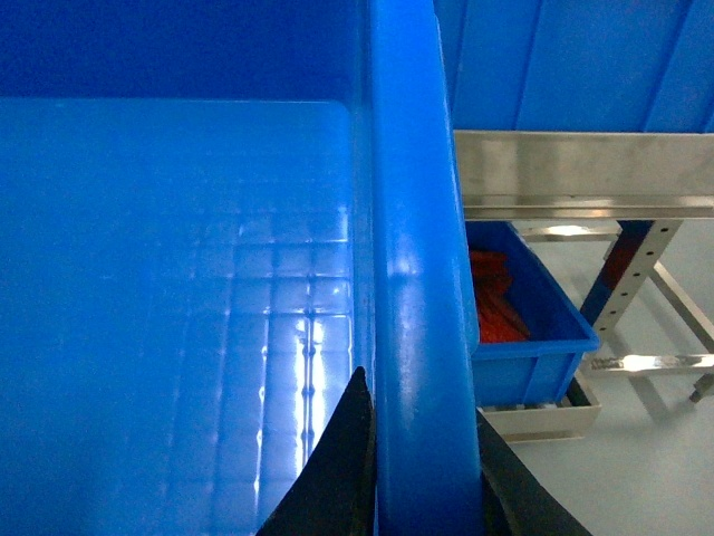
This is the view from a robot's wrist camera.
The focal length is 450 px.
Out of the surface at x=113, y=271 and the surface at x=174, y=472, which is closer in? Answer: Checking the surface at x=113, y=271 against the surface at x=174, y=472, the one with less depth is the surface at x=174, y=472.
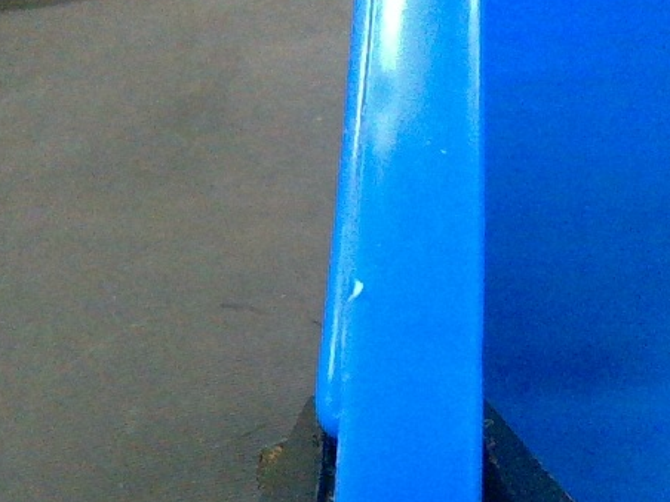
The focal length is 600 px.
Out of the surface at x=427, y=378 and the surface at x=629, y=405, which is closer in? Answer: Checking the surface at x=427, y=378 against the surface at x=629, y=405, the one with less depth is the surface at x=427, y=378.
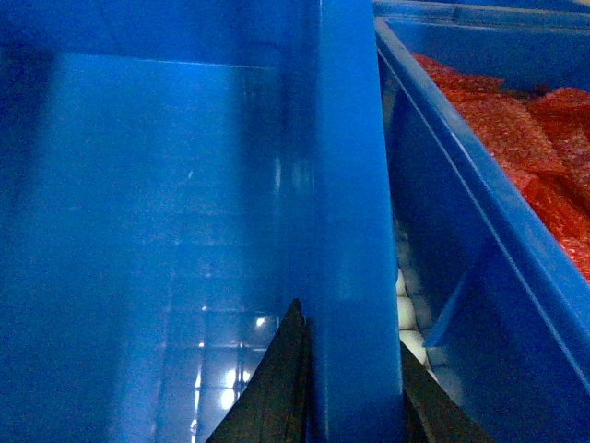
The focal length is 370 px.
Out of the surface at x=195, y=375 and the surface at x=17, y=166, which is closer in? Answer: Checking the surface at x=195, y=375 against the surface at x=17, y=166, the one with less depth is the surface at x=195, y=375.
